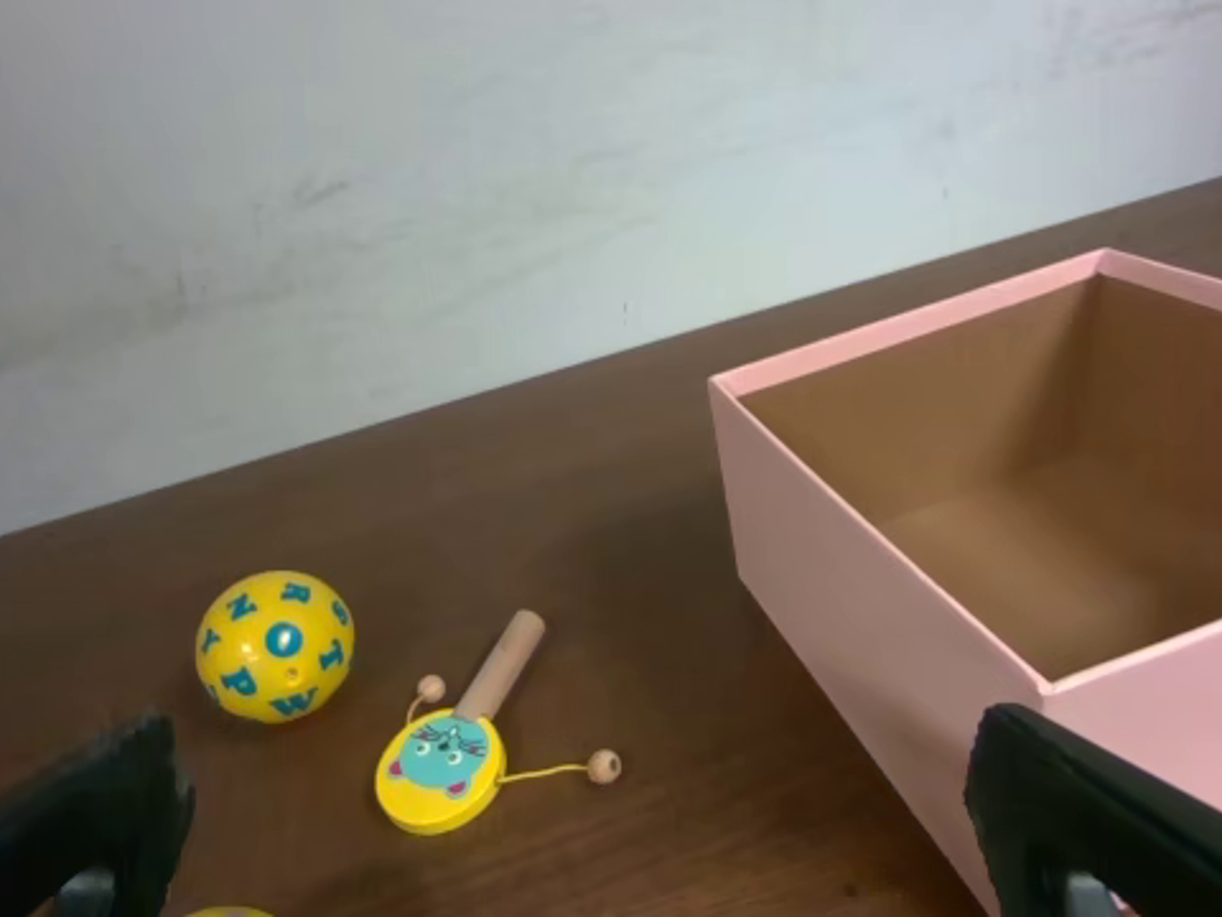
left or right: which way does the one-eyed yellow ball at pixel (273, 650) go to reach the wooden handle?
Answer:
Right.
Based on the image, is the one-eyed yellow ball less than 100 millimeters across? Yes or no?
Answer:
Yes.
